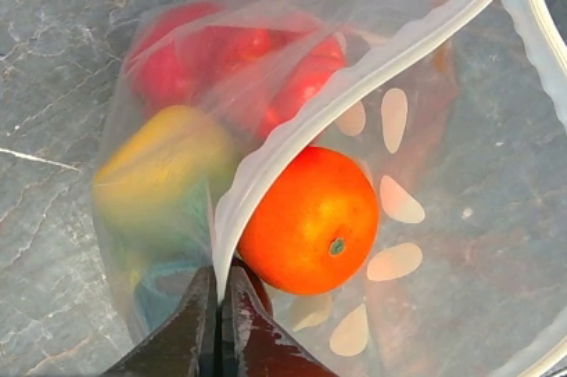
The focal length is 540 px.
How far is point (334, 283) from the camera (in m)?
0.28
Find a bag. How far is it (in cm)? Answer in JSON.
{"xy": [456, 72], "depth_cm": 37.7}
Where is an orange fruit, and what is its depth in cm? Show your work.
Location: (308, 236)
Edge pixels: (276, 285), (356, 165)
Size in pixels = sqrt((356 - 276)^2 + (285 - 165)^2) = 144 px
Physical size ≈ 7.4 cm
Depth = focal length * physical size / size in pixels = 540 * 7.4 / 144 = 27.8 cm
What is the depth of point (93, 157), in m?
0.36
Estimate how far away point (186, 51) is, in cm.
29.5
